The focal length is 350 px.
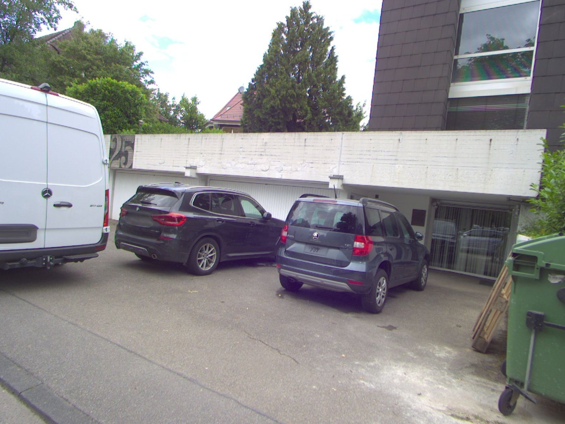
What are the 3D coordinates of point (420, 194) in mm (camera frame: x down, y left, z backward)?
(-463, -3802, -9678)

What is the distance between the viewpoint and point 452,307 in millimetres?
6101

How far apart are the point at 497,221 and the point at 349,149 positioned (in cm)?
478

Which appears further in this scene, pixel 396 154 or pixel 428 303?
pixel 396 154

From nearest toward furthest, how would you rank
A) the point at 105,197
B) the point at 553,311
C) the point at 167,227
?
the point at 553,311
the point at 105,197
the point at 167,227

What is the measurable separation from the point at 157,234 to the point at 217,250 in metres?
1.23

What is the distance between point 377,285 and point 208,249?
10.6ft

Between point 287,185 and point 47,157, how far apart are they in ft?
22.9

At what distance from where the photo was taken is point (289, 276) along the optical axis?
5695mm

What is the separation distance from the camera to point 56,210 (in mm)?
4861

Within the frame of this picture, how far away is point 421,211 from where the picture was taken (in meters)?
10.3

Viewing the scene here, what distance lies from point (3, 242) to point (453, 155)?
827 centimetres

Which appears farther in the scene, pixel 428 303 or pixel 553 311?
pixel 428 303

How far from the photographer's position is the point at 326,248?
523cm

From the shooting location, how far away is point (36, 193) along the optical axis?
464 cm

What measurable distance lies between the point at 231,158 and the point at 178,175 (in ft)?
10.3

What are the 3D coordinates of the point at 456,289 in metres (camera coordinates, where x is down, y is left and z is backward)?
(1.69, -3.92, -7.86)

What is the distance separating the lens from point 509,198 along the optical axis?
7.62 metres

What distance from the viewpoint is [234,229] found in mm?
7228

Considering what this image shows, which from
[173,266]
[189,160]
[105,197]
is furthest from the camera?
[189,160]

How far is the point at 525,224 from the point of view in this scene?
7.58m

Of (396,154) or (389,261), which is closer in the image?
(389,261)

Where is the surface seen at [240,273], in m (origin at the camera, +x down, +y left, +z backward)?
(1.22, 0.87, -7.24)
